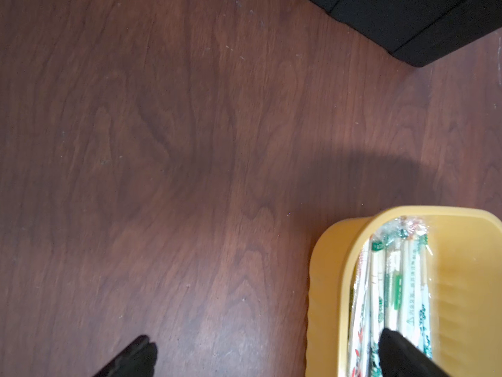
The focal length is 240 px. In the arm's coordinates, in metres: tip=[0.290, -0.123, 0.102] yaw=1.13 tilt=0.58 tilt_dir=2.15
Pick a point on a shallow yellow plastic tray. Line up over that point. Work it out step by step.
Shallow yellow plastic tray: pixel (473, 273)
Spot straight below the gripper: (232, 275)
Offset right in the picture ~ 0.202 m
Offset up in the picture ~ -0.006 m
Picture right, in the arm's axes = (cos(yaw), sin(yaw)) = (cos(1.13), sin(1.13)) = (0.427, 0.904)
Picture up, in the arm's axes = (-sin(yaw), cos(yaw)) = (-0.904, 0.427)
Move = offset right * picture right + offset up * picture up = 0.202 * (0.427, 0.904) + (-0.006) * (-0.904, 0.427) = (0.092, 0.180) m
New position = tip + move = (0.290, -0.123) + (0.092, 0.180) = (0.382, 0.057) m
Distance to move = sqrt(0.092**2 + 0.180**2) = 0.202 m
Lined up to begin with (within 0.02 m)? 0.202 >= 0.02, so no
